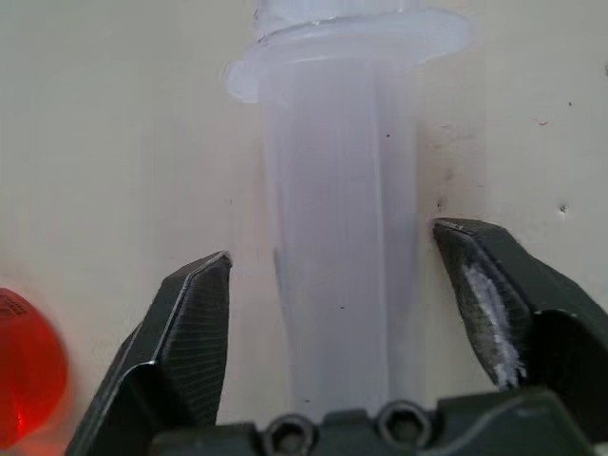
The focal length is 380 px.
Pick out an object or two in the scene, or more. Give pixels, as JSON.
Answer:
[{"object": "clear barrel", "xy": [341, 237]}]

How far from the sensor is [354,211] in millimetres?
84

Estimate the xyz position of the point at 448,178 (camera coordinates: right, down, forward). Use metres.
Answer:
(0.041, -0.014, 0.102)

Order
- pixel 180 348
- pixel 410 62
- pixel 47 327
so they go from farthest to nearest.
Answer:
1. pixel 47 327
2. pixel 410 62
3. pixel 180 348

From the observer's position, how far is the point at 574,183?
0.097 metres

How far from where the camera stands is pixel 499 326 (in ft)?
0.225

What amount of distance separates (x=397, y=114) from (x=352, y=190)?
0.022 metres

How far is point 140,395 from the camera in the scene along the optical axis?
0.062 m

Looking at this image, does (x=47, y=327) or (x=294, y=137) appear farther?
(x=47, y=327)

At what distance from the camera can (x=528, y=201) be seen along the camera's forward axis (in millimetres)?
100

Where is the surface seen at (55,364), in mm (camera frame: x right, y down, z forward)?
(-97, 54, 147)

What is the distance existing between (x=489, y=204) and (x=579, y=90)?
36 mm

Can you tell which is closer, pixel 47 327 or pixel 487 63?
pixel 487 63

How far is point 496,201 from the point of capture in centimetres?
10.1

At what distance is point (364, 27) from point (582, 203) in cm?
7.3

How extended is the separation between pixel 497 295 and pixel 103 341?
13.5cm

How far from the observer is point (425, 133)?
0.334ft

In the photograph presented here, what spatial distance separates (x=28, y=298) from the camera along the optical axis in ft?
0.479
